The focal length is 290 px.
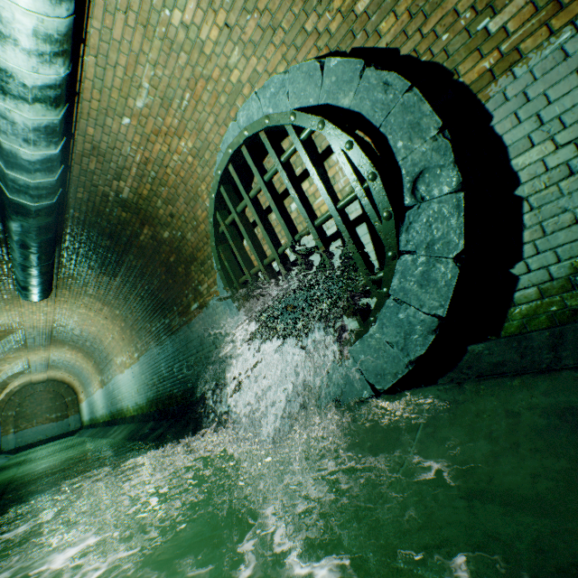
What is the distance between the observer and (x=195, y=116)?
376 centimetres

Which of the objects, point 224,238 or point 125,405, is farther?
point 125,405

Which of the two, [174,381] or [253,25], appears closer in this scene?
[253,25]

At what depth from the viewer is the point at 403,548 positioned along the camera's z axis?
1.18 metres

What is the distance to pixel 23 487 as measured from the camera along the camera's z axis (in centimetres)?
633

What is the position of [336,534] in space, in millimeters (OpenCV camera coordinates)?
(230, 1191, 1403)

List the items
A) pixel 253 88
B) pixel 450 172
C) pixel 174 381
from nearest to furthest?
pixel 450 172, pixel 253 88, pixel 174 381

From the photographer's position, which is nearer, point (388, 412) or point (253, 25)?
point (388, 412)

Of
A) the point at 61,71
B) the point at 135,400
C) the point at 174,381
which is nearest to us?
the point at 61,71

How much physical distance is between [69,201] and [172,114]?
9.98ft

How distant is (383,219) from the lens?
89.2 inches

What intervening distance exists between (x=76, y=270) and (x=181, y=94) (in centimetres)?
622

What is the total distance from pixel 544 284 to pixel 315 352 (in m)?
2.03

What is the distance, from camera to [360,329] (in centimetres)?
270

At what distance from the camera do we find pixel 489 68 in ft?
6.52

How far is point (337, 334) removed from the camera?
2975 mm

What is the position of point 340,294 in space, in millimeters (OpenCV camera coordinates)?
(503, 58, 2850)

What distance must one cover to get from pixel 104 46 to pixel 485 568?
508cm

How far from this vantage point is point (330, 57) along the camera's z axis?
2.73m

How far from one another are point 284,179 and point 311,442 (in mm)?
2482

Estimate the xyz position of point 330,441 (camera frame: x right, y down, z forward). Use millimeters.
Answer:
(347, 1286, 2441)

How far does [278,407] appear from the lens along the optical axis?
143 inches

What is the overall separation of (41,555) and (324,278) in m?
3.57
